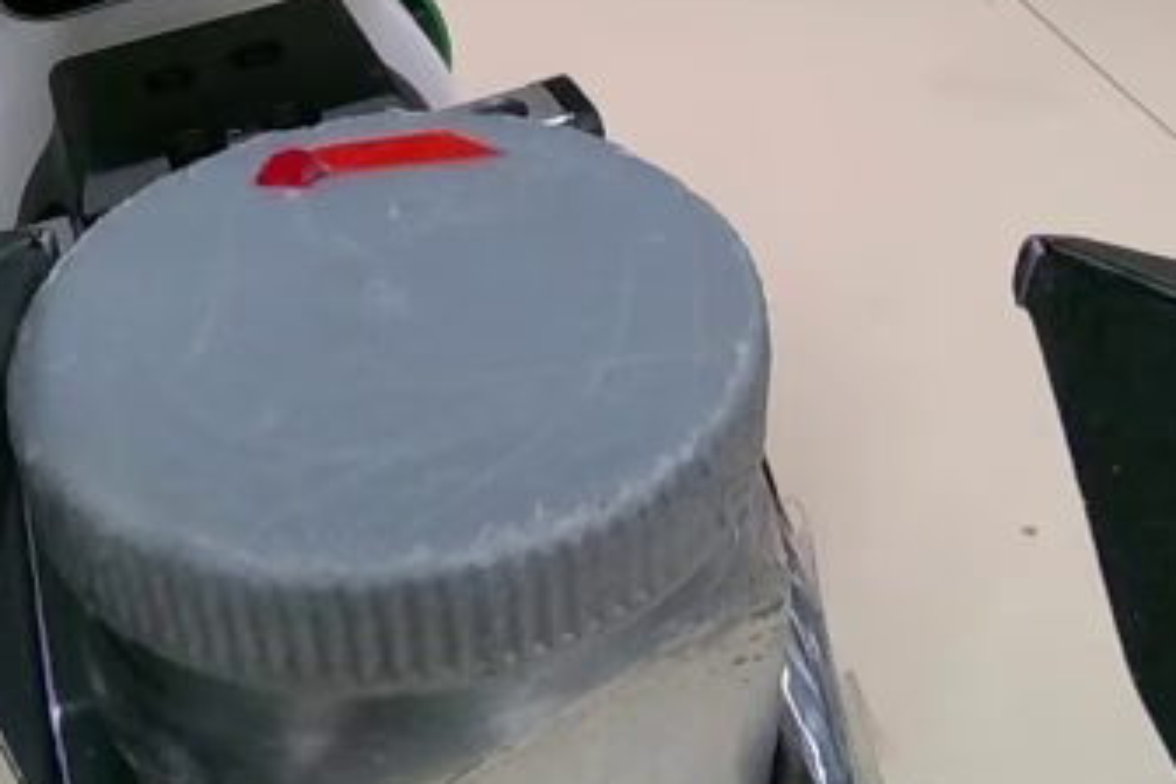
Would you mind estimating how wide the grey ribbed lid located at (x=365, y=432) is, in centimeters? 4.1 centimeters
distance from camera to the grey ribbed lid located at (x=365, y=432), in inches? 2.8 inches
